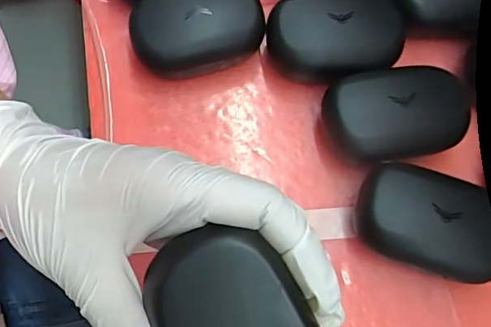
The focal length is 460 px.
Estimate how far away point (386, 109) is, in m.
0.267
